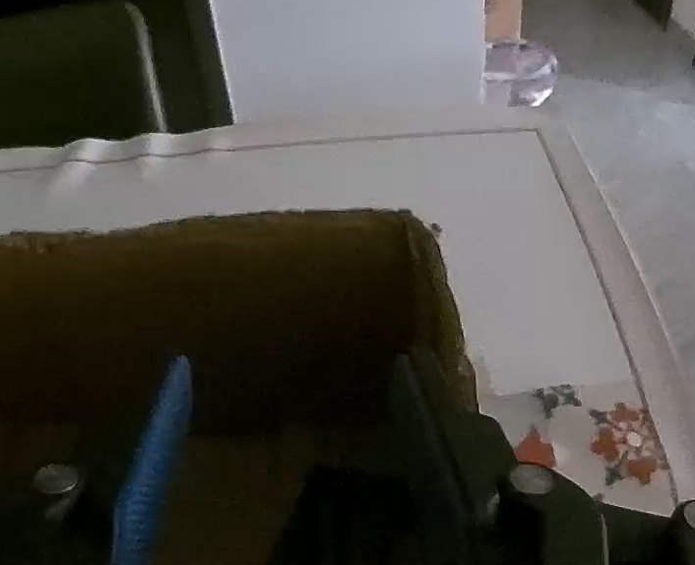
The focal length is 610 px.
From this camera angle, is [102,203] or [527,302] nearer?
[527,302]

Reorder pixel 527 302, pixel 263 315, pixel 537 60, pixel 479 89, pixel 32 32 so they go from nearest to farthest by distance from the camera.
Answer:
pixel 263 315 → pixel 527 302 → pixel 32 32 → pixel 479 89 → pixel 537 60

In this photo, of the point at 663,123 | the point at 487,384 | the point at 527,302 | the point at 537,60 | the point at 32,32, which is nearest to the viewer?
the point at 487,384

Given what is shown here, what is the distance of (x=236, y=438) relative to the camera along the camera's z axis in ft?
0.978

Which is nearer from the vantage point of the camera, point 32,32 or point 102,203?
point 102,203

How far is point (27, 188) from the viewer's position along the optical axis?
49.4 cm

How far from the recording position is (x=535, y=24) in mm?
2326

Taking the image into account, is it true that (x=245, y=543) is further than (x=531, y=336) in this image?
No

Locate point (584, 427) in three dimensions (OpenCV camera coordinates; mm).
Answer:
(127, 80, 303)

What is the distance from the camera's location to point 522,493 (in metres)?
0.075

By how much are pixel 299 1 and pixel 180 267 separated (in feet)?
3.659

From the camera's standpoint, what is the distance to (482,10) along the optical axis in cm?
119.5

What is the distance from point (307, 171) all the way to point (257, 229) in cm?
28.2

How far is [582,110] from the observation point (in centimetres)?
183.6

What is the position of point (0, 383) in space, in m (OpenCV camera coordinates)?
(-0.174, 0.057, 0.271)

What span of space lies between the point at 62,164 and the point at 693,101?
205.9 cm

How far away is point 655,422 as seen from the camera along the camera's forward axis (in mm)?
298

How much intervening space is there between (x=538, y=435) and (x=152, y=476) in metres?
0.259

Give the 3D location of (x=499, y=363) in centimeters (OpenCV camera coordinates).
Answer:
(8.7, 4.7, 33.8)

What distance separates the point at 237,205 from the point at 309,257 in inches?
10.14

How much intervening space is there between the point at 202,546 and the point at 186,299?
120 millimetres

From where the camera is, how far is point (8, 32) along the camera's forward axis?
548 mm

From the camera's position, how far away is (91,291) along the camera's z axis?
22.1cm
